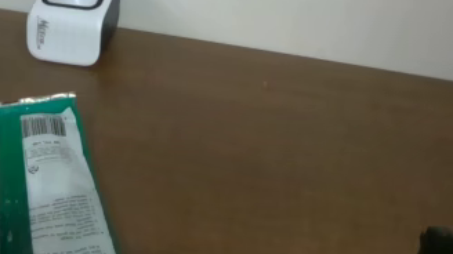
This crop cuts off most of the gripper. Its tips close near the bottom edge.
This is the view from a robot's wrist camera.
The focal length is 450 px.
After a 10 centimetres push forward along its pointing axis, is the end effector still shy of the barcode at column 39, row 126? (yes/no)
Yes.
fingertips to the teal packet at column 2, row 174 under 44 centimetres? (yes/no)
Yes.
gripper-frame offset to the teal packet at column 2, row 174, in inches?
Left 5.5 inches / down 5.2 inches / forward 8.2 inches.
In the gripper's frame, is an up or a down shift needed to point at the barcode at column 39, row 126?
Down.
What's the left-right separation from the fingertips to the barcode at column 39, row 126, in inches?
Left 5.1 inches.
